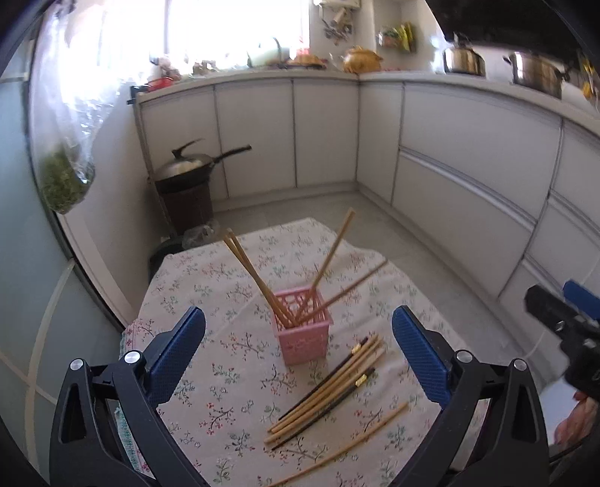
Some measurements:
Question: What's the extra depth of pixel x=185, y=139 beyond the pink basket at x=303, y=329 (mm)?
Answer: by 711 mm

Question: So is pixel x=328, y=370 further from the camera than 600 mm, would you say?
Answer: No

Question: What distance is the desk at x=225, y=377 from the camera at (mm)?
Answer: Close to 310 mm.

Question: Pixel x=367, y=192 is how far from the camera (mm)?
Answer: Close to 1386 mm.

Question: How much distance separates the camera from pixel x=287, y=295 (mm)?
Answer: Maybe 338 mm.

